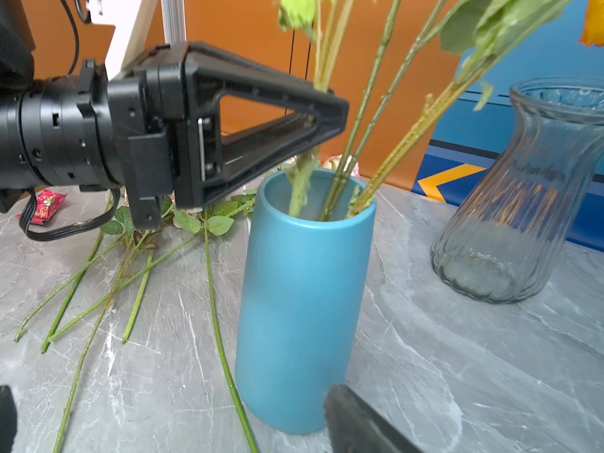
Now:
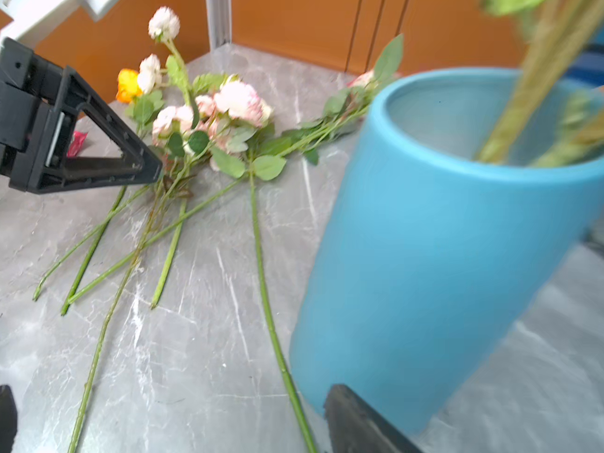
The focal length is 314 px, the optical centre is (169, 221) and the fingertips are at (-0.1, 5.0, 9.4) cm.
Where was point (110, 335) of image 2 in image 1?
[86, 368]
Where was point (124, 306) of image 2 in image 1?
[98, 342]
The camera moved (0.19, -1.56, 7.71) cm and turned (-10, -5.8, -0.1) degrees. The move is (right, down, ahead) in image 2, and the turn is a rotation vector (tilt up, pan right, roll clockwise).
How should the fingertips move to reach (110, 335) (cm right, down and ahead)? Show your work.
In image 1: (86, 368)
Lens distortion: small, but non-square pixels can throw off triangulation
Estimated depth ≈ 31.8 cm
Right of the camera ≈ -6.0 cm
Down from the camera ≈ 10.9 cm
Offset = (right, down, depth) - fingertips = (-6.0, 10.9, 31.8) - (-0.1, 5.0, 9.4) = (-5.9, 5.9, 22.4) cm
Between the fingers? no
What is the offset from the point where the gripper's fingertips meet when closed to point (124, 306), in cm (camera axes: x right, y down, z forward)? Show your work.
In image 1: (98, 342)
Lens distortion: small, but non-square pixels can throw off triangulation
Estimated depth ≈ 33.8 cm
Right of the camera ≈ -4.9 cm
Down from the camera ≈ 8.6 cm
Offset = (right, down, depth) - fingertips = (-4.9, 8.6, 33.8) - (-0.1, 5.0, 9.4) = (-4.8, 3.6, 24.4) cm
Between the fingers? no
